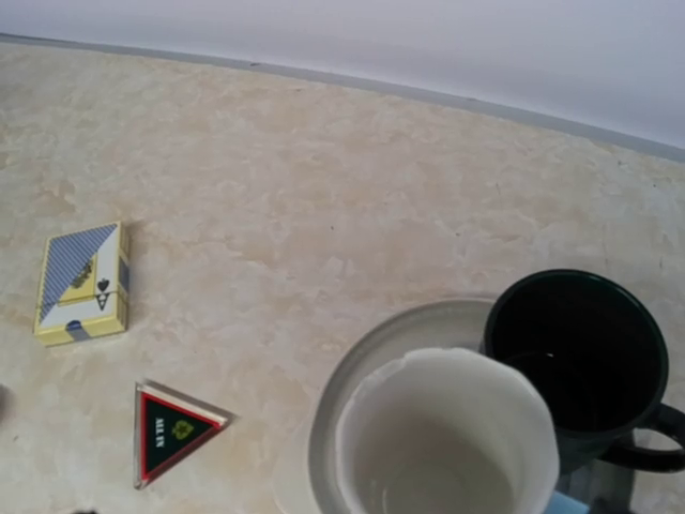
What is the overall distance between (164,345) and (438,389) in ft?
0.710

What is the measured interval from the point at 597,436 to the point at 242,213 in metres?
0.306

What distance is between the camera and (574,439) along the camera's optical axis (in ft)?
0.680

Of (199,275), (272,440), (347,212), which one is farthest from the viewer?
(347,212)

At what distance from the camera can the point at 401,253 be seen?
0.396 meters

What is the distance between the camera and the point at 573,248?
1.272 ft

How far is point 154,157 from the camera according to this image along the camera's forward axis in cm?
47.6

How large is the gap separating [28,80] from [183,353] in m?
0.442

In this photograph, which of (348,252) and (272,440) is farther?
(348,252)

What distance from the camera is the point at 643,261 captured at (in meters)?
0.376

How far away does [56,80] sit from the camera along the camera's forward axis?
0.573 meters

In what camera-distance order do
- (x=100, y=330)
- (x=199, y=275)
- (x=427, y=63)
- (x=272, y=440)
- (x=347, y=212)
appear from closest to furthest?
(x=272, y=440)
(x=100, y=330)
(x=199, y=275)
(x=347, y=212)
(x=427, y=63)

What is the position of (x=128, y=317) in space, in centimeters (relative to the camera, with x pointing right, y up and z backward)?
(-15.0, -4.3, -37.7)

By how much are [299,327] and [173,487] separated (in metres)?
0.131

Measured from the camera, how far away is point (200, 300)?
0.382 m

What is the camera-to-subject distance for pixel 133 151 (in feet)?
1.590

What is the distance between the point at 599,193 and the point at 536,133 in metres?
0.082

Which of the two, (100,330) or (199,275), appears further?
(199,275)

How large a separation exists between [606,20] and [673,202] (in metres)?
0.160

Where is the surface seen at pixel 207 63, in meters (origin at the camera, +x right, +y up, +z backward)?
(-0.140, 0.208, -0.561)

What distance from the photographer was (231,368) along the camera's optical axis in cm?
34.9

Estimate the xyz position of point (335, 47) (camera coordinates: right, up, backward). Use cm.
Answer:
(-0.2, 21.0, -52.8)

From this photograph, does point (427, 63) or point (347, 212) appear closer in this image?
point (347, 212)
